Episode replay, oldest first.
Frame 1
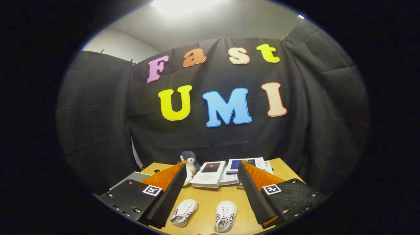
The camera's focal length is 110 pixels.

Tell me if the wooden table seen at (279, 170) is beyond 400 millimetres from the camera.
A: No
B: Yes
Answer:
B
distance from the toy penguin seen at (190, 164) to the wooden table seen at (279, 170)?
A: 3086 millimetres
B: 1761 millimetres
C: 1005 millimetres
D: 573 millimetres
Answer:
D
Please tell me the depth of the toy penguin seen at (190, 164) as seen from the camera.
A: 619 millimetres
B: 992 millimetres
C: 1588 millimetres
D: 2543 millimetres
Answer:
A
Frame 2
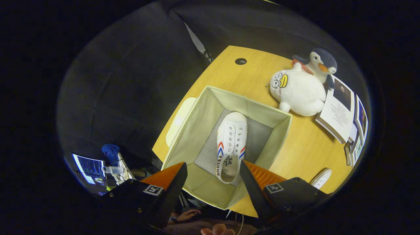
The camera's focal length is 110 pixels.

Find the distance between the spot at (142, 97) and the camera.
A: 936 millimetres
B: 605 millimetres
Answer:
B
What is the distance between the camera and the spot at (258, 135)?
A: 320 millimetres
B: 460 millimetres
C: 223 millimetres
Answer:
A
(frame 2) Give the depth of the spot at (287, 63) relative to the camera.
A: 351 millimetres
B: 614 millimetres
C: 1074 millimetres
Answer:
A
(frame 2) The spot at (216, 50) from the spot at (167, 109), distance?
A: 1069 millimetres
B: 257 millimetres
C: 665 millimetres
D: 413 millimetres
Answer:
C
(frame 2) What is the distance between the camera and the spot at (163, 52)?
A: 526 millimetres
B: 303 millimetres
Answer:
A
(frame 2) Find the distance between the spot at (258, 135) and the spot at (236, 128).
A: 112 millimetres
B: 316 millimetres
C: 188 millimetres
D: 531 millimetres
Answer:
A
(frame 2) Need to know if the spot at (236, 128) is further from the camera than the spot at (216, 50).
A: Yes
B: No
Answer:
B
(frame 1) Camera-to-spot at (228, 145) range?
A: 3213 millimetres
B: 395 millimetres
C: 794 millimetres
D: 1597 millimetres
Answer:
C
